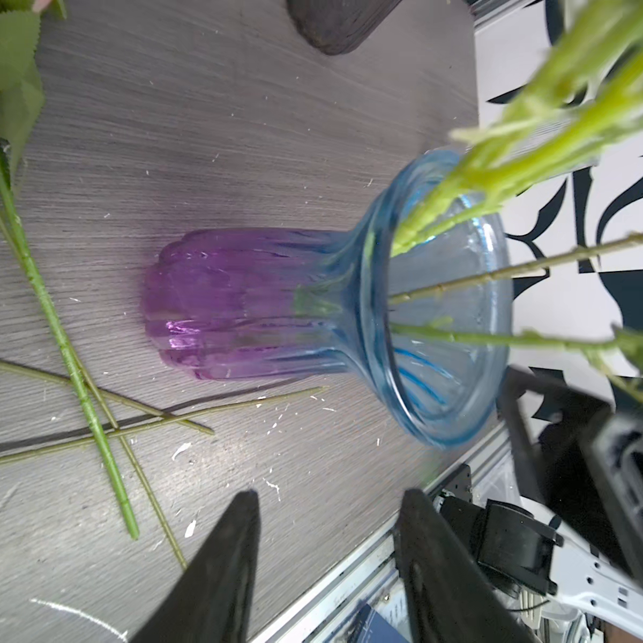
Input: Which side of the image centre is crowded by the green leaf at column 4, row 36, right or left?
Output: left
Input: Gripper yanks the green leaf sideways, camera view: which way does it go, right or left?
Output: right
